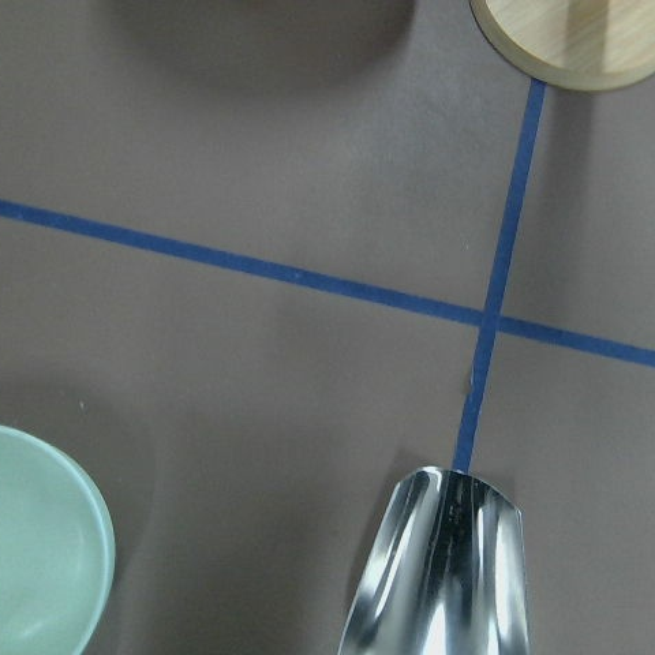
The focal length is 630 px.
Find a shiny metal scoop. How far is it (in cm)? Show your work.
Pixel: (441, 592)
Edges: (369, 560), (523, 560)
Size in pixels = 523 - 369 = 154 px
Physical size ≈ 8.7 cm
Depth = focal length × physical size / size in pixels = 630 × 8.7 / 154 = 35.6 cm
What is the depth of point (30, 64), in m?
0.392
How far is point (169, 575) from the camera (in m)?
0.350
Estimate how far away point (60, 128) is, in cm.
38.7
